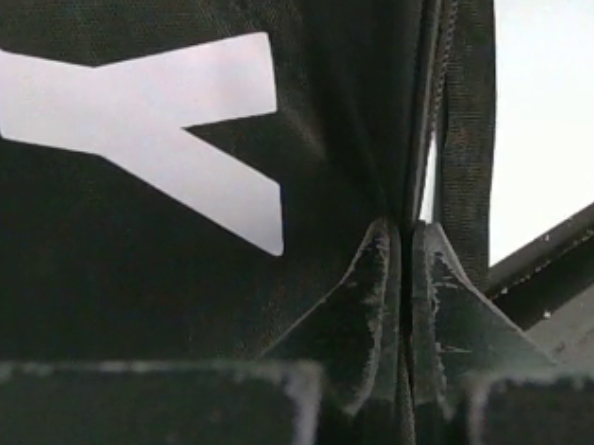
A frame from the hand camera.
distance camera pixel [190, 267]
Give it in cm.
Approx. 18.1cm
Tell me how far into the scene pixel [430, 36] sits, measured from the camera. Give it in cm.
Approx. 18.1cm
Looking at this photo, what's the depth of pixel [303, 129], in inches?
Approx. 7.2in
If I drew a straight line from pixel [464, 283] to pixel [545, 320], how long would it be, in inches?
Approx. 4.9in
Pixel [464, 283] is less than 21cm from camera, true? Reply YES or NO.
YES
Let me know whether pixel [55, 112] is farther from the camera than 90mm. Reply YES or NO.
YES
